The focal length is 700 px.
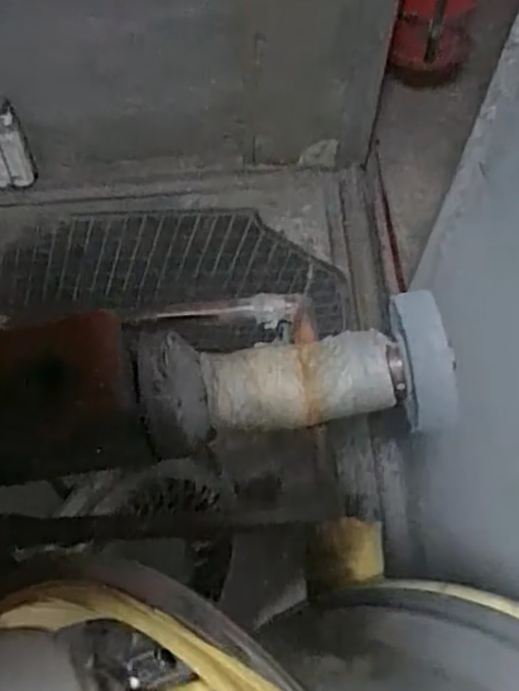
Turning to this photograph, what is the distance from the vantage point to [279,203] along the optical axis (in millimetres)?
1581

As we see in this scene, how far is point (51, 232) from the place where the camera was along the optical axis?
4.936 ft

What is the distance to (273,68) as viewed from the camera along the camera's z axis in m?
1.45

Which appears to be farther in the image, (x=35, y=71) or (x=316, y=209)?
(x=316, y=209)

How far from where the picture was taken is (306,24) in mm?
1370

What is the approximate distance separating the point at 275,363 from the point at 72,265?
1.10 metres

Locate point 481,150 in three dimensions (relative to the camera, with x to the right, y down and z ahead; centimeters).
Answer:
(24.1, -21.6, 79.7)

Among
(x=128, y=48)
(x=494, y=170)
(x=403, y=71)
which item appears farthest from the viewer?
(x=403, y=71)

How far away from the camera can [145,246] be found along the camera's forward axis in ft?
5.15

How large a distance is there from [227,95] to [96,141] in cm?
30.4

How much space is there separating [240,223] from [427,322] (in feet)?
3.38

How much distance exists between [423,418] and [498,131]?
388 mm

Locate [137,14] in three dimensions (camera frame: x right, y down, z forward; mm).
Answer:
(-226, -608, 1255)

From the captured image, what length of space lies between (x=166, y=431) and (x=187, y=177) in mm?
1144

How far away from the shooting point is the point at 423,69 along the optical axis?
4.898 feet

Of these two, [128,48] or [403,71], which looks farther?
[403,71]

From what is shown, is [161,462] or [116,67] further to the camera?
[116,67]

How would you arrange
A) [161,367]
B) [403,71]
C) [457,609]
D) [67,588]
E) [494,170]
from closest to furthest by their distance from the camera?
1. [67,588]
2. [457,609]
3. [161,367]
4. [494,170]
5. [403,71]

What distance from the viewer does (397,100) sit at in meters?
1.55

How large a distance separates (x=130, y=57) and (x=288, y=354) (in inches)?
40.41

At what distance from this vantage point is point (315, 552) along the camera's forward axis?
0.51 m

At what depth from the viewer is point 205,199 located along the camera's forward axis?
1523 mm

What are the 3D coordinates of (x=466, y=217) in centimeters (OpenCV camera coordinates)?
(26.0, -16.5, 92.4)
